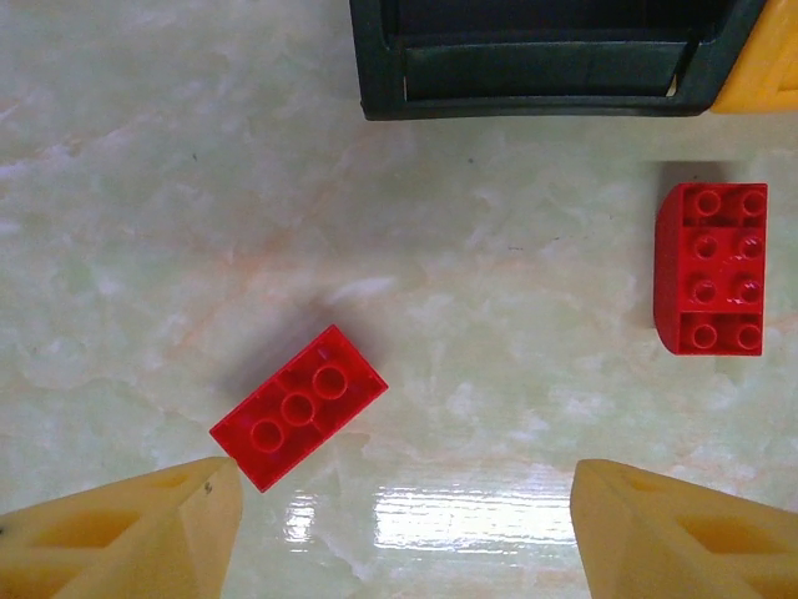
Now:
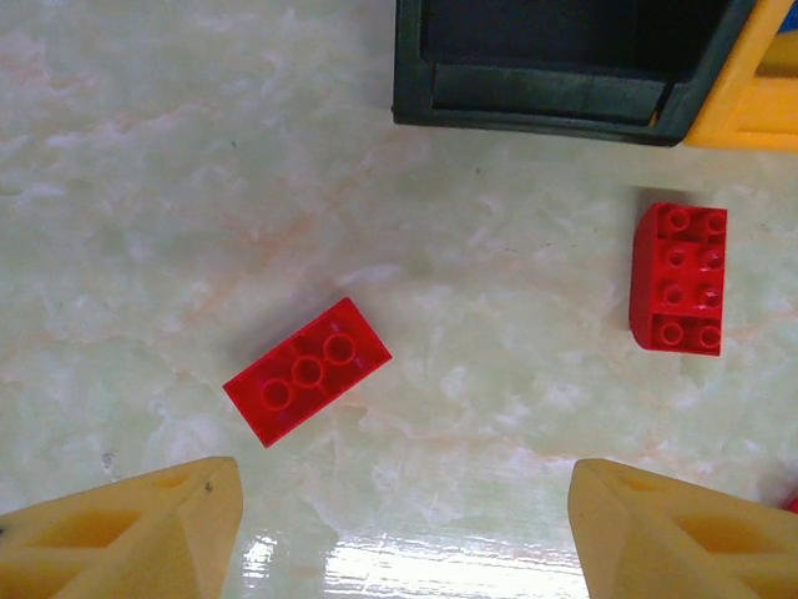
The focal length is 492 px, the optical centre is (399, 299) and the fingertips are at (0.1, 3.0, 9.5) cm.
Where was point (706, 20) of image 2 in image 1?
out of view
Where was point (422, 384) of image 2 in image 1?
[426, 405]
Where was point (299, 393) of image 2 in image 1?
[292, 432]
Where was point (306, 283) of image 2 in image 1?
[290, 306]
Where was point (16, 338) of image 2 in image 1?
out of view
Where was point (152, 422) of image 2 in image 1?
[146, 464]
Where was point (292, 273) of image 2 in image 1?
[274, 295]
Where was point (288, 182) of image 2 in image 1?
[259, 194]
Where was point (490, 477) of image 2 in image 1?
[508, 497]
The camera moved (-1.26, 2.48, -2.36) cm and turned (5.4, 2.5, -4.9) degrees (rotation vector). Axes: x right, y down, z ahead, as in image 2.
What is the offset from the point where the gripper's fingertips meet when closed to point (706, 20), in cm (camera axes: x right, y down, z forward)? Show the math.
In image 1: out of view, so can't triangulate
Depth ≈ 17.3 cm
Right of the camera ≈ 11.0 cm
Down from the camera ≈ -9.9 cm
Offset = (right, down, depth) − fingertips = (11.0, -9.9, 17.3) − (0.1, 3.0, 9.5) = (10.9, -12.9, 7.8) cm
If I closed now, would that point be between the fingertips? no
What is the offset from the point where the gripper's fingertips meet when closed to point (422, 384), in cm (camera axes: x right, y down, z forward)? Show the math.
In image 1: (426, 405)
Lens distortion: small
Corrected for the turn = (426, 405) rotated by (-5.4, -2.5, 4.9) degrees = (394, 456)
Disparity in y = 456 − 384 = 72 px
Pixels from centre = 456 − 299 = 157 px
Depth = (focal length × move down − pixels from centre × move ahead) / disparity = (492 × 2.48 − 157 × (-2.36)) / 72 = (1220.16 − (-370.52)) / 72 = 1590.68 / 72 = 22.1 cm
Right of the camera = (x − centre x) × depth / focal length = (422 − 399) × 22.1 / 492 = 1.0 cm
Down from the camera = (y − centre y) × depth / focal length = (384 − 299) × 22.1 / 492 = 3.8 cm
Offset = (right, down, depth) − fingertips = (1.0, 3.8, 22.1) − (0.1, 3.0, 9.5) = (0.9, 0.8, 12.6) cm
If I closed now, would that point be between the fingertips? no
